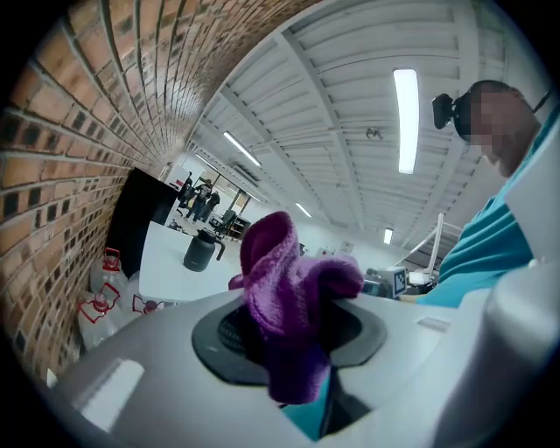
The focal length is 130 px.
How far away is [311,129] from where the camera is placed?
1924mm

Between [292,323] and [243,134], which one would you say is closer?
[292,323]

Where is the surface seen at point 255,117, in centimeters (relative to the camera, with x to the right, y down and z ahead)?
(-53.1, -203.8, 216.6)

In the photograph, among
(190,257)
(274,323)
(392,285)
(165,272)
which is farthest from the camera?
(190,257)

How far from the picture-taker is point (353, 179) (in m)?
2.454

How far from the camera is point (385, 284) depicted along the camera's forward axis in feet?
0.760

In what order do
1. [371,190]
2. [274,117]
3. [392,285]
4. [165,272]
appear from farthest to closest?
1. [371,190]
2. [274,117]
3. [165,272]
4. [392,285]

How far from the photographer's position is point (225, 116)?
248.1 cm

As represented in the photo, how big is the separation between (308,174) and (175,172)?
115.54 inches

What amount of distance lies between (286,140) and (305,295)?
117.74 inches

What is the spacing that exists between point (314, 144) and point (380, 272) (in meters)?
2.568

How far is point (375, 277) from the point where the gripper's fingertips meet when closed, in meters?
0.285

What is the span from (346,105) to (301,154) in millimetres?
1508

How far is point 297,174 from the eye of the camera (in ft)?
11.221

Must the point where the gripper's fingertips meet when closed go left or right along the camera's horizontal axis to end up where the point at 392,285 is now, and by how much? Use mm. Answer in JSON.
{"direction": "right", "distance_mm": 233}

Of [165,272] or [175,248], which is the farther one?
[175,248]

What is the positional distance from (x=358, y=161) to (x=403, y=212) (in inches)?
69.29

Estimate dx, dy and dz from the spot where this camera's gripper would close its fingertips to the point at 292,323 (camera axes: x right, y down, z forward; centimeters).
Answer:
(-0.1, 1.5, -3.4)

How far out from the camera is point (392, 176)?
188.1 cm

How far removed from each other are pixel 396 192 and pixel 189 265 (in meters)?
3.298

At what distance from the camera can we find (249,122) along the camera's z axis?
84.76 inches

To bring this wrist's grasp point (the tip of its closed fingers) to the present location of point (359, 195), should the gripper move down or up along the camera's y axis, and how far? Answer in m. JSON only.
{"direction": "up", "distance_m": 0.695}

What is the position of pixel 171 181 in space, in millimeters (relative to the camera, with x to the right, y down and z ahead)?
(-1602, -580, 1533)

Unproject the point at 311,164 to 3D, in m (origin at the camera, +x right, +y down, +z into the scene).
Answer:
(0.672, -1.328, 2.908)

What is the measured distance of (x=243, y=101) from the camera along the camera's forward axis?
190.6cm

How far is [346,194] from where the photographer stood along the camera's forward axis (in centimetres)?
325.1
